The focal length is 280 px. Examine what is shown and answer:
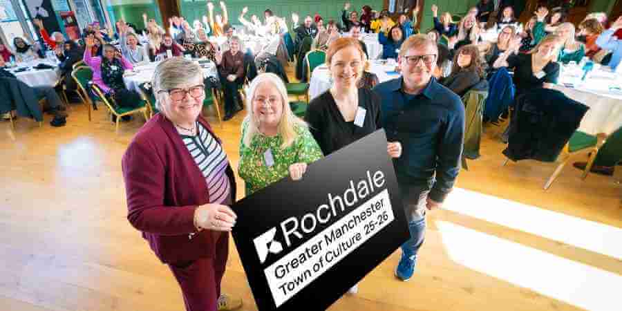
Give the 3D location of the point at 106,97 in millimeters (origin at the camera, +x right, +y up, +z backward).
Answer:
(-3183, 907, -4379)

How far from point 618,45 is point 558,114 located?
316 cm

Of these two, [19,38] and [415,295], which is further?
[19,38]

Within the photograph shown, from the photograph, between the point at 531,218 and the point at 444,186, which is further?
the point at 531,218

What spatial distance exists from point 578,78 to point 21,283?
6121 millimetres

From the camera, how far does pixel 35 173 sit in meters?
3.53

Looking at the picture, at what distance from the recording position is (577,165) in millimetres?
3385

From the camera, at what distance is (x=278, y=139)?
1316 mm

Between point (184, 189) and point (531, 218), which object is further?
point (531, 218)

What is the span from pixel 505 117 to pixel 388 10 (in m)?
8.50

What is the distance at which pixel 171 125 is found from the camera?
1.07 m

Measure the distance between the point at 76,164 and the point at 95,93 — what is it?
4.95 ft

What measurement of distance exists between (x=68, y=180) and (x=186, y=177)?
3.32 metres

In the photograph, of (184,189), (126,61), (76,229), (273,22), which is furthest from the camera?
(273,22)

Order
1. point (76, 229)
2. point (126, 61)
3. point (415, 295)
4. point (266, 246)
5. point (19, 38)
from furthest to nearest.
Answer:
1. point (19, 38)
2. point (126, 61)
3. point (76, 229)
4. point (415, 295)
5. point (266, 246)

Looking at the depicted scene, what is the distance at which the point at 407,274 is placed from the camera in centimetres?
202

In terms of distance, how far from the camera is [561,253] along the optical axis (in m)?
2.23

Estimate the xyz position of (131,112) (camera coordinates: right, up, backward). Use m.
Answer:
(-2.74, 0.66, -4.31)

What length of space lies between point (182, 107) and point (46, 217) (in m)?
2.84

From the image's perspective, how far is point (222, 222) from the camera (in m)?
0.87

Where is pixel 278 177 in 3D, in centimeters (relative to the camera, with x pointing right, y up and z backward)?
(-15, -10, -133)

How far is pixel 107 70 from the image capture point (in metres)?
4.36

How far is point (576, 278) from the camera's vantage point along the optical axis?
6.72 feet
